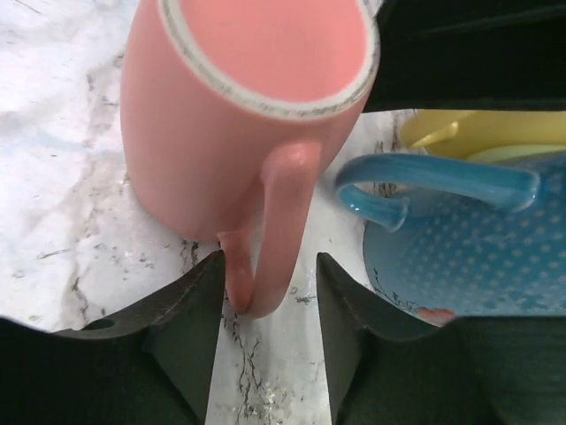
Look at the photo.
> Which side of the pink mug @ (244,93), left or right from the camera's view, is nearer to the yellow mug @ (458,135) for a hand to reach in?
Right
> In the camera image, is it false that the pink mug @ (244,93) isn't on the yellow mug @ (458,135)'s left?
Yes
